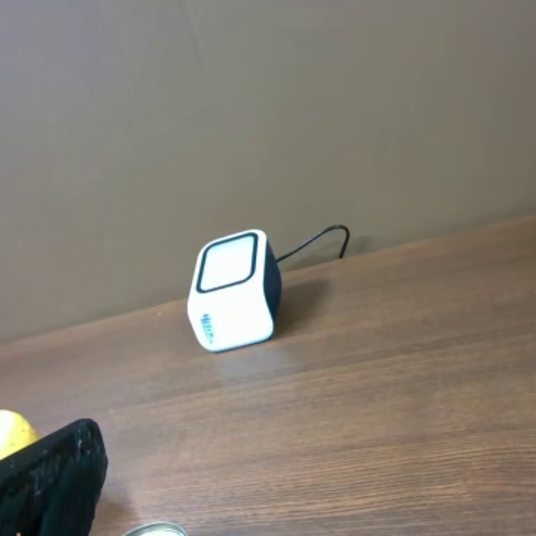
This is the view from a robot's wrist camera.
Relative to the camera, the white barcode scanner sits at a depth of 51.2 cm.
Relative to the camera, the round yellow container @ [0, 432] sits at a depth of 33.9 cm.
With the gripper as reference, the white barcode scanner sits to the left.
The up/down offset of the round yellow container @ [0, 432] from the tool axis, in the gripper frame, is 17.7 cm down.
